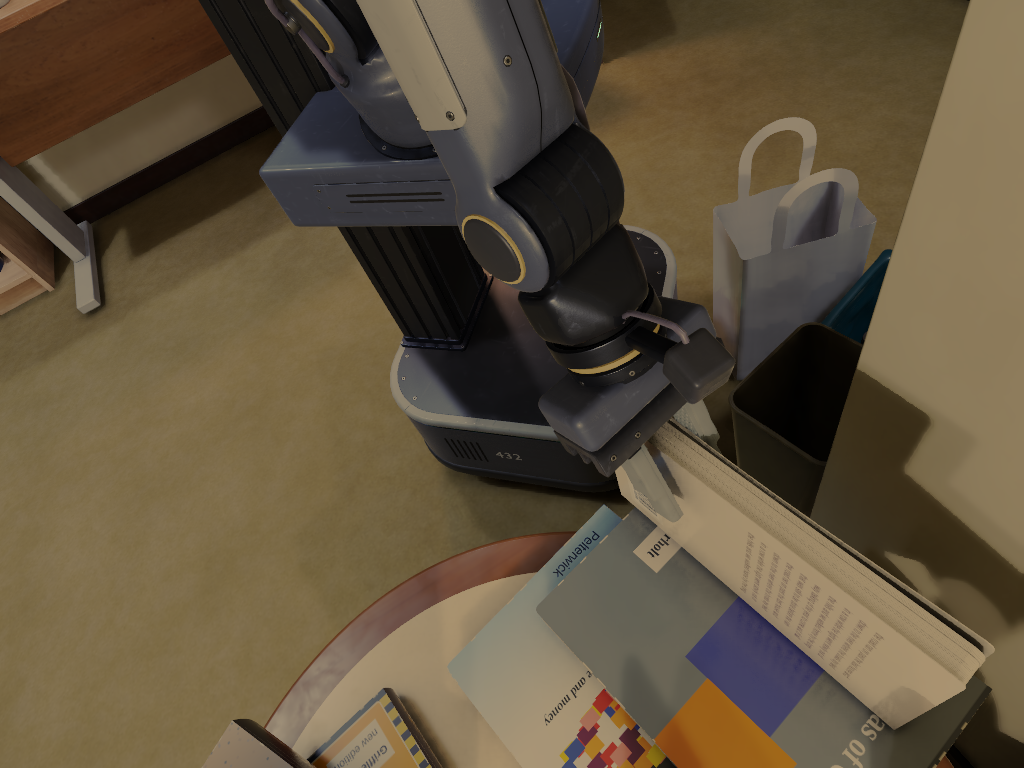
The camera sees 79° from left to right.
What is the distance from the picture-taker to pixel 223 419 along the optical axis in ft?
4.99

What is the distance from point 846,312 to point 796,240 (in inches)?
8.84

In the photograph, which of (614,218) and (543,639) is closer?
(614,218)

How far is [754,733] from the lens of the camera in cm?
44.8

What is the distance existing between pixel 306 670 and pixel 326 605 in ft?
1.91

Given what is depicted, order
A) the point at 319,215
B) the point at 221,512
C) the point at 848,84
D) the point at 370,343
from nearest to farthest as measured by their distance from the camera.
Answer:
the point at 319,215 → the point at 221,512 → the point at 370,343 → the point at 848,84

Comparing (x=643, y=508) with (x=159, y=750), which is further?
(x=159, y=750)

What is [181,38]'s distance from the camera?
1.91m

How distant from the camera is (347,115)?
679 mm

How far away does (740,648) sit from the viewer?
0.48m

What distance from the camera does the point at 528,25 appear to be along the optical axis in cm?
25.5

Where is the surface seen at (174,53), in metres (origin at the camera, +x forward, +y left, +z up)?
(1.929, 1.046, 1.024)

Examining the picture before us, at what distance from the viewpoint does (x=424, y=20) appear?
24.1 cm

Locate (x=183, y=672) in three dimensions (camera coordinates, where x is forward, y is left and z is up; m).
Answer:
(1.164, 0.614, -0.539)

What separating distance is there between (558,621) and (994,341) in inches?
14.72

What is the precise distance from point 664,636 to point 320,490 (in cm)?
98.0

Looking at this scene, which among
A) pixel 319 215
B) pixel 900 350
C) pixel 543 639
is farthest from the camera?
pixel 319 215

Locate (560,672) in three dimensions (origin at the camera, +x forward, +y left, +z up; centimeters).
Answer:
(52.9, -4.1, -24.5)

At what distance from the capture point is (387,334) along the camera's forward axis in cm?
154.6

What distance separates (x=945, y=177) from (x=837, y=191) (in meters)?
0.77

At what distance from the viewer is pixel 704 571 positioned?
1.710 ft

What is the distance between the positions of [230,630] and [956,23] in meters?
2.31

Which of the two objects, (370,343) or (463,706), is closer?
(463,706)
